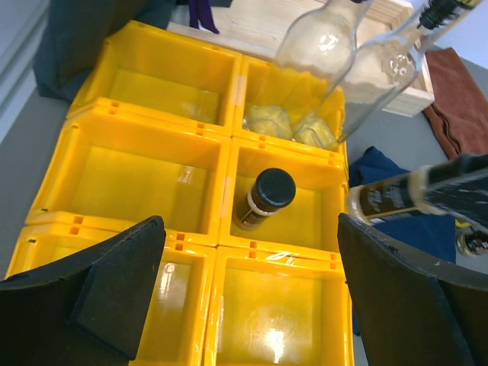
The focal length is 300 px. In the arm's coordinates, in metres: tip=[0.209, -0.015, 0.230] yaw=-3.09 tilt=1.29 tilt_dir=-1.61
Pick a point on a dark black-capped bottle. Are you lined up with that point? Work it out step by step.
Dark black-capped bottle: at (271, 194)
Spot straight below the gripper: (203, 262)
Offset right in the image ≈ 0.056 m
Offset up in the image ≈ 0.060 m
Image right, in the arm's axes = (cos(yaw), sin(yaw)) = (cos(-3.09), sin(-3.09)) = (-0.999, -0.052)
Image up, in the arm's axes = (-sin(yaw), cos(yaw)) = (0.052, -0.999)
Move = offset right × image right + offset up × image up = 0.056 × (-0.999, -0.052) + 0.060 × (0.052, -0.999) = (-0.053, -0.063) m
Target = tip + move = (0.209, -0.015) + (-0.053, -0.063) = (0.156, -0.078) m
Length of the move = √((-0.053)² + (-0.063)²) = 0.082 m
Lined up (within 0.02 m)? 0.082 ≥ 0.02, so no
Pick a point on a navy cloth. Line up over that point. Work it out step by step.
Navy cloth: at (429, 232)
Spot straight below the gripper: (203, 262)
Offset right in the image ≈ 0.319 m
Offset up in the image ≈ 0.059 m
Image right, in the arm's axes = (cos(yaw), sin(yaw)) = (cos(-3.09), sin(-3.09)) = (-0.999, -0.052)
Image up, in the arm's axes = (-sin(yaw), cos(yaw)) = (0.052, -0.999)
Move = offset right × image right + offset up × image up = 0.319 × (-0.999, -0.052) + 0.059 × (0.052, -0.999) = (-0.316, -0.076) m
Target = tip + move = (0.209, -0.015) + (-0.316, -0.076) = (-0.107, -0.091) m
Length of the move = √((-0.316)² + (-0.076)²) = 0.325 m
Already lined up (within 0.02 m)? 0.325 ≥ 0.02, so no
